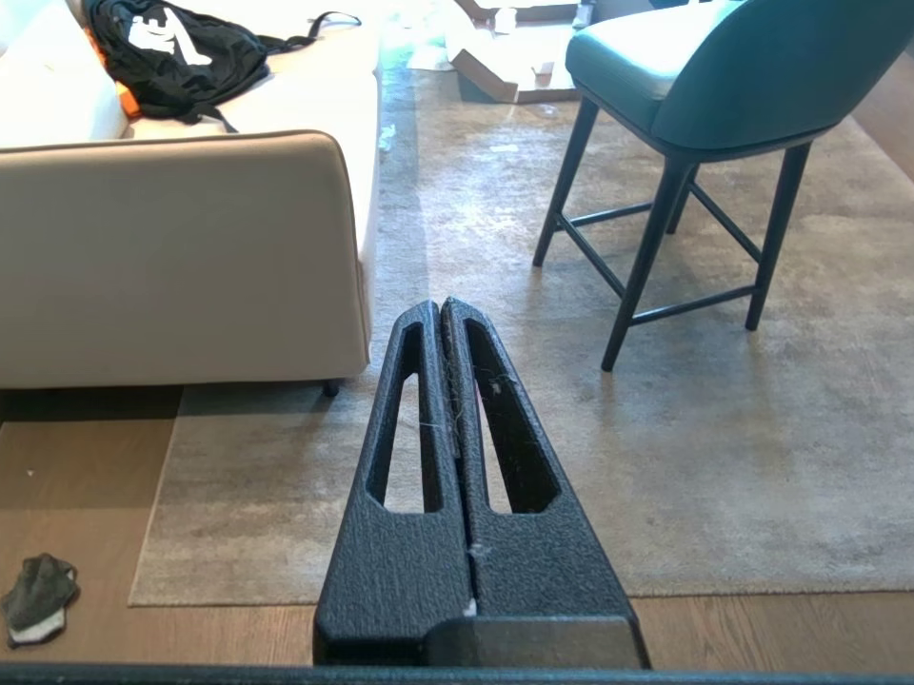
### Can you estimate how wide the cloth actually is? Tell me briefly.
It measures about 11.3 cm.

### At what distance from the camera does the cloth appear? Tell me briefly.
The depth is 108.1 cm.

